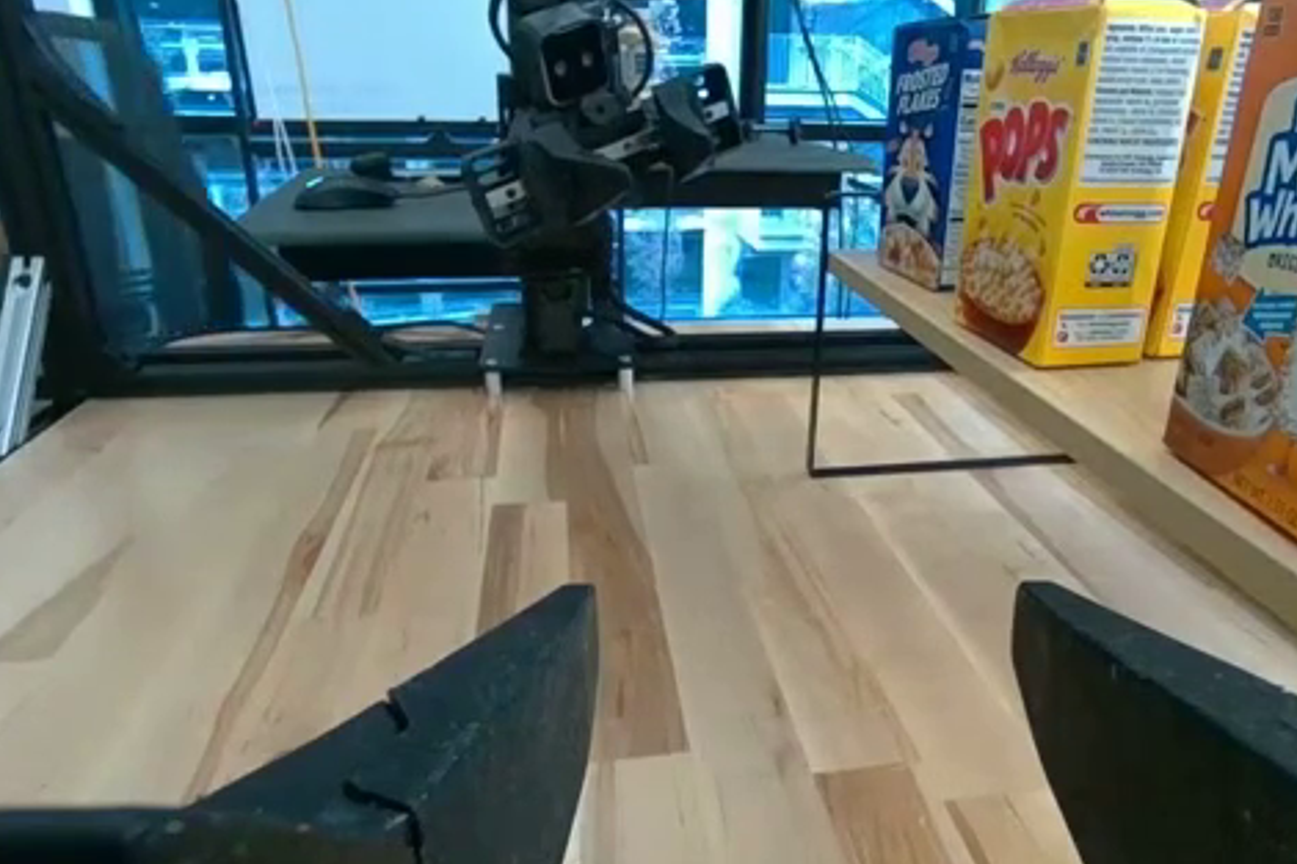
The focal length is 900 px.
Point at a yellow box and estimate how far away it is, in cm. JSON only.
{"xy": [1091, 51], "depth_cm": 28.2}
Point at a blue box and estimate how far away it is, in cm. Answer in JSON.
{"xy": [939, 48], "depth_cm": 42.7}
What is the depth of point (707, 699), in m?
0.38
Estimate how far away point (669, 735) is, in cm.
35.8
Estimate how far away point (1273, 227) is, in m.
0.21
